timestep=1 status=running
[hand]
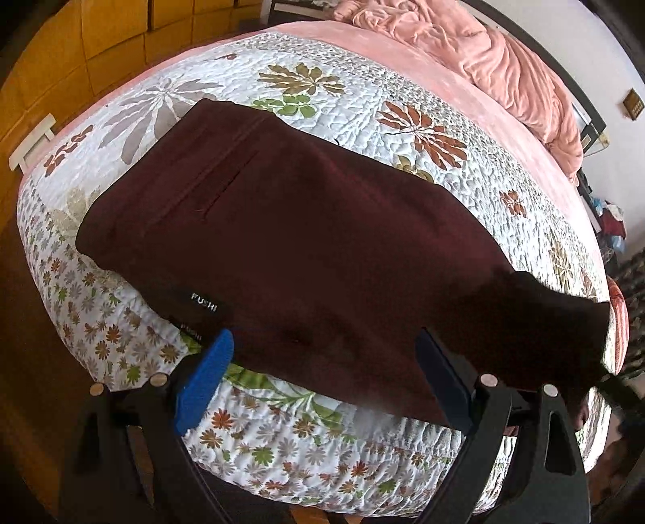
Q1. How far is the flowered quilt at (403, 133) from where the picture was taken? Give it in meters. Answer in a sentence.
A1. Seen from the camera, the flowered quilt at (403, 133) lies at a depth of 0.318 m.

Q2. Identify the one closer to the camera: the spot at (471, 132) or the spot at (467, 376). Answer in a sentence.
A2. Out of the spot at (471, 132) and the spot at (467, 376), closest to the camera is the spot at (467, 376).

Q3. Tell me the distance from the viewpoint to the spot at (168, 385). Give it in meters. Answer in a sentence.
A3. Along the camera's viewing axis, the spot at (168, 385) is 0.065 m out.

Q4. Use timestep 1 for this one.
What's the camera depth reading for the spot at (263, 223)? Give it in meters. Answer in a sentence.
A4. The spot at (263, 223) sits 0.176 m from the camera.

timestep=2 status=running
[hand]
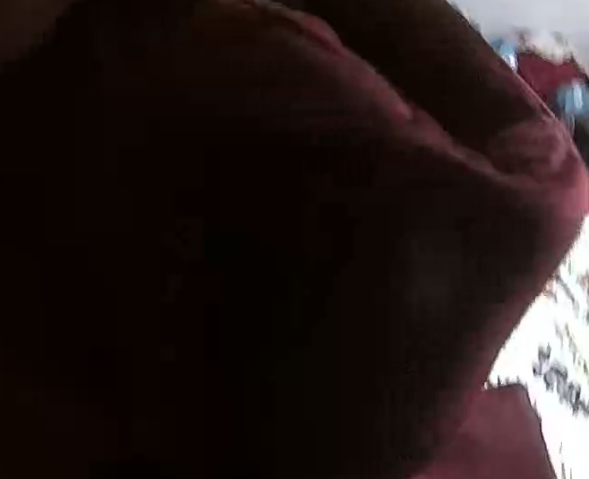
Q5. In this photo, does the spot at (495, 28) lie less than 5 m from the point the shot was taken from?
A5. Yes.

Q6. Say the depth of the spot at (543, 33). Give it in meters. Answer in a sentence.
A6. The estimated depth of the spot at (543, 33) from the camera is 2.317 m.

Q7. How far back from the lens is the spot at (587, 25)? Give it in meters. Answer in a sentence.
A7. The distance between the lens and the spot at (587, 25) is 2.339 m.

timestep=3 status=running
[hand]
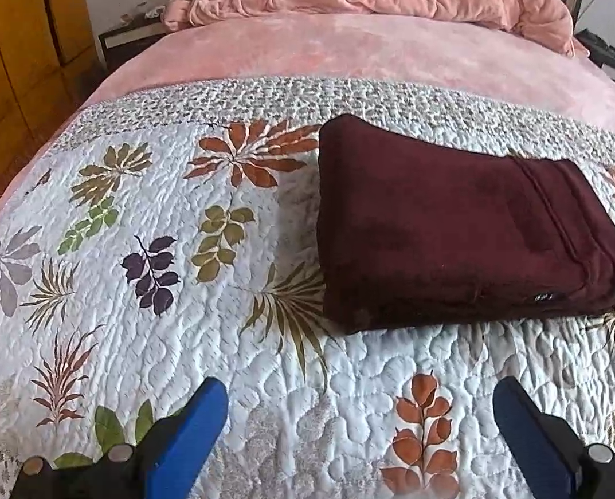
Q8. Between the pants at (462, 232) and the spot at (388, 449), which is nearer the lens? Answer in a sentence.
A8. The spot at (388, 449) and the pants at (462, 232) differ in depth, and the closer of them is the spot at (388, 449).

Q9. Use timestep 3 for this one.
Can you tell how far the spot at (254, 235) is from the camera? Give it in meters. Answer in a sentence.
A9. The range from the camera to the spot at (254, 235) is 0.338 m.

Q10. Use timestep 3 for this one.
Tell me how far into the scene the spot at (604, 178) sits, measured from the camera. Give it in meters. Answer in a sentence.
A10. The z-distance from the camera to the spot at (604, 178) is 0.397 m.

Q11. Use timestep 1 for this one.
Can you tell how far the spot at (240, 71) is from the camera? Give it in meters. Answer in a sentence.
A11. The range from the camera to the spot at (240, 71) is 0.296 m.

